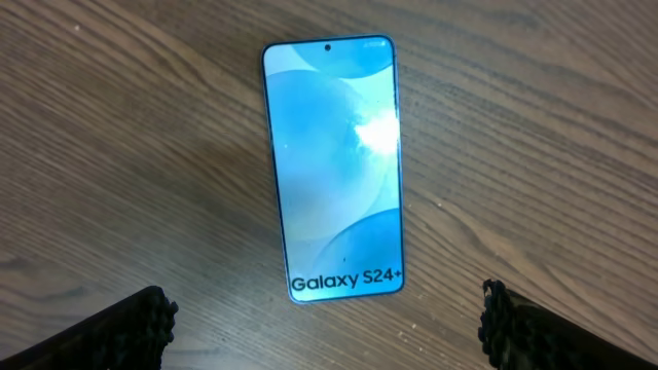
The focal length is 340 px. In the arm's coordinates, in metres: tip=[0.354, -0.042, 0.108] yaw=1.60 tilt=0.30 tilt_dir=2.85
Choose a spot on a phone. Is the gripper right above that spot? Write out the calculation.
Phone: at (330, 76)
Spot straight below the gripper: (311, 211)
Gap right in the image ≈ 0.010 m
Gap up in the image ≈ 0.077 m
Image right, in the arm's axes = (cos(yaw), sin(yaw)) = (cos(1.60), sin(1.60)) = (-0.029, 1.000)
Image up, in the arm's axes = (-sin(yaw), cos(yaw)) = (-1.000, -0.029)
Move = gap right * image right + gap up * image up = 0.010 * (-0.029, 1.000) + 0.077 * (-1.000, -0.029) = (-0.077, 0.008) m
Target = tip + move = (0.354, -0.042) + (-0.077, 0.008) = (0.277, -0.034) m
Distance to move = sqrt((-0.077)^2 + 0.008^2) = 0.077 m
Lined up (within 0.02 m)? 0.077 >= 0.02, so no
